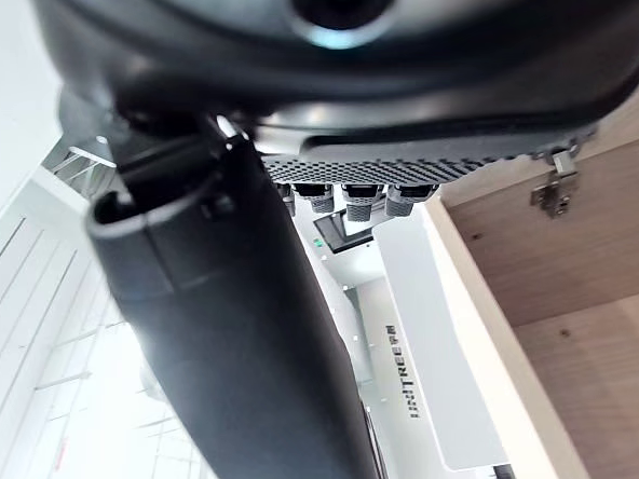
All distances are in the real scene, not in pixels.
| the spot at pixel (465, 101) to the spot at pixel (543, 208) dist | 35 cm |
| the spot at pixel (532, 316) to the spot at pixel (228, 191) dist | 50 cm |
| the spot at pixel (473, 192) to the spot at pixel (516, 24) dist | 31 cm |
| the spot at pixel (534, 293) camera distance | 41 cm |
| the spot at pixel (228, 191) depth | 5 cm |
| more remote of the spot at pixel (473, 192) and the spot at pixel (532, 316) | the spot at pixel (532, 316) |
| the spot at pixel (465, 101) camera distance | 5 cm |
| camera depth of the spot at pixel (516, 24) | 4 cm |
